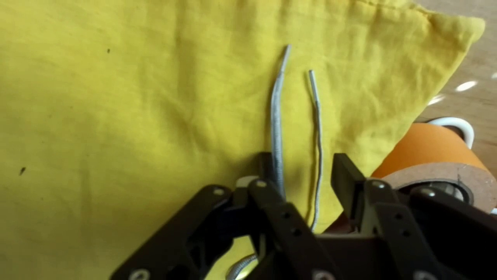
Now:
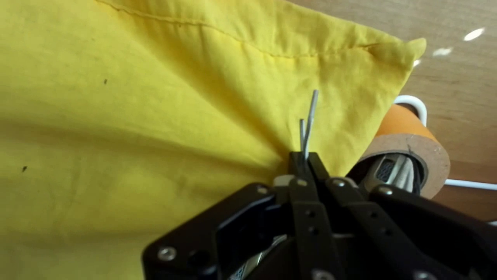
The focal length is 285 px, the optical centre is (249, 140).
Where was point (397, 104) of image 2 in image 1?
[444, 126]
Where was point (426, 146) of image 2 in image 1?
[477, 177]
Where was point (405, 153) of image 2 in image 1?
[453, 182]
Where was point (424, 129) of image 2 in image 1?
[475, 158]
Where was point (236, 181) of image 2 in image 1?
hidden
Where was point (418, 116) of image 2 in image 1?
[464, 139]
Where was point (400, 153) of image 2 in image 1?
[448, 182]
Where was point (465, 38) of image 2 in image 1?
out of view
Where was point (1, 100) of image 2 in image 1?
[27, 103]
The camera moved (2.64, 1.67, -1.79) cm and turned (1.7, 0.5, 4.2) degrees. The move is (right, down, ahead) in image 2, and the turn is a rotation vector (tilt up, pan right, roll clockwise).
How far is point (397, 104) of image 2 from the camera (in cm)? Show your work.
Same point in image 1: (444, 126)
Lens distortion: small
Corrected for the turn = (444, 126) rotated by (-1.7, -0.5, -4.2) degrees = (439, 120)
Disparity in x = 439 - 397 = 42 px
Pixels from centre = 439 - 249 = 190 px
Depth = (focal length * move right - pixels from centre * move ahead) / disparity = (285 * 2.64 - 190 * (-1.79)) / 42 = (752.4 - (-340.1)) / 42 = 1092.5 / 42 = 26.0 cm
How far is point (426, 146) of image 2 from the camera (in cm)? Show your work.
Same point in image 1: (477, 177)
Lens distortion: small
Corrected for the turn = (477, 177) rotated by (-1.7, -0.5, -4.2) degrees = (476, 169)
Disparity in x = 476 - 426 = 50 px
Pixels from centre = 476 - 249 = 227 px
Depth = (focal length * move right - pixels from centre * move ahead) / disparity = (285 * 2.64 - 227 * (-1.79)) / 50 = (752.4 - (-406.33)) / 50 = 1158.73 / 50 = 23.2 cm
